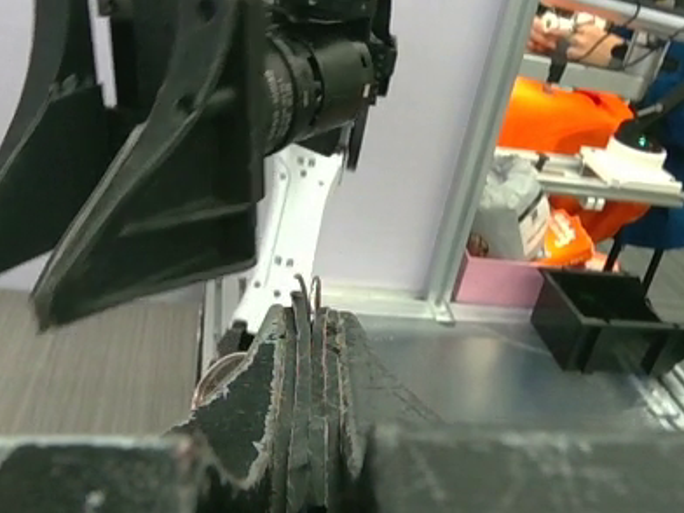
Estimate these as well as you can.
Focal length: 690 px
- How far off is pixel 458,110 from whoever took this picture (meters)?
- Roughly 0.777 m.
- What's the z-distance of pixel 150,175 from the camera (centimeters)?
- About 21.7 cm.
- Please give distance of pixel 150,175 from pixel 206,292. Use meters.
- About 0.605 m, straight-line.
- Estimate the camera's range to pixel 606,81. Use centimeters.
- It's 86.6 cm away.
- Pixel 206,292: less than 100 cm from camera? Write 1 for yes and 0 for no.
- 1
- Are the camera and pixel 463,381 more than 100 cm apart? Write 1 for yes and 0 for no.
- 0
